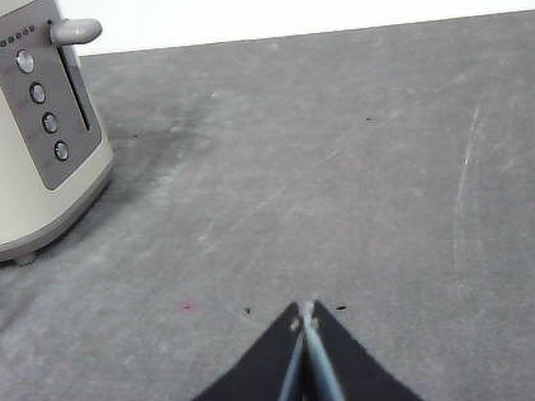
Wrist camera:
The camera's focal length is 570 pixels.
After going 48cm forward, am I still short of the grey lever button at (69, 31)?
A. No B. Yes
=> A
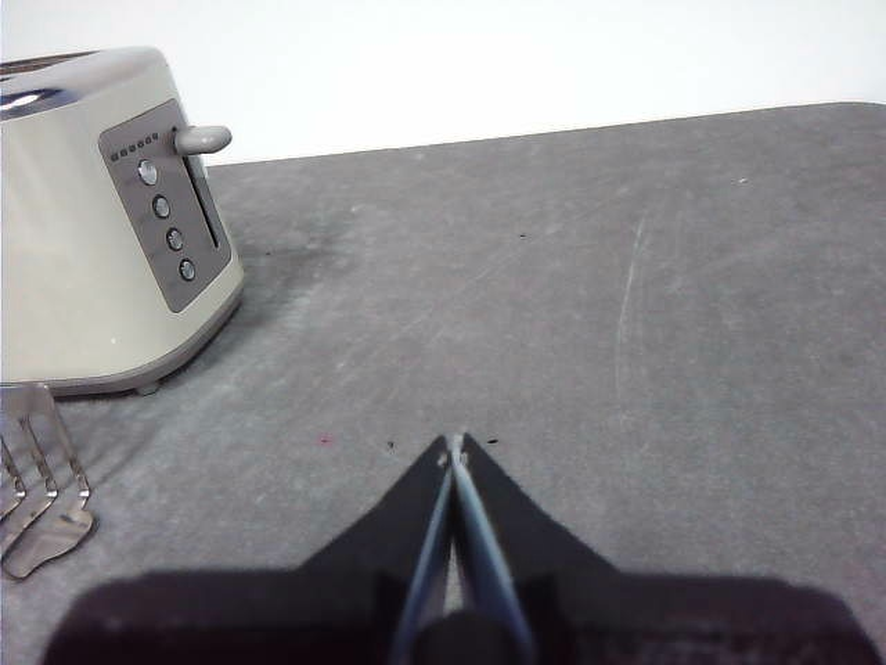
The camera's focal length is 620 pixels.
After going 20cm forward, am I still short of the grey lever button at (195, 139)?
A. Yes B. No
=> A
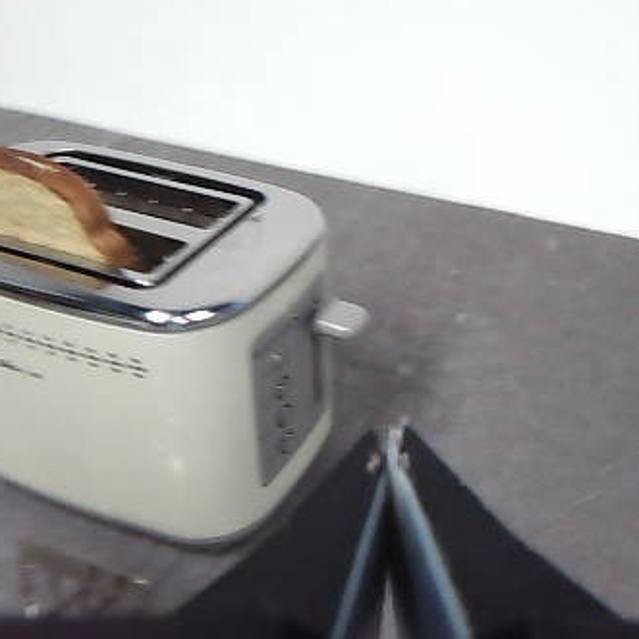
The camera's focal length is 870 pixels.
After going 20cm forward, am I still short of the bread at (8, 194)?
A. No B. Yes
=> B
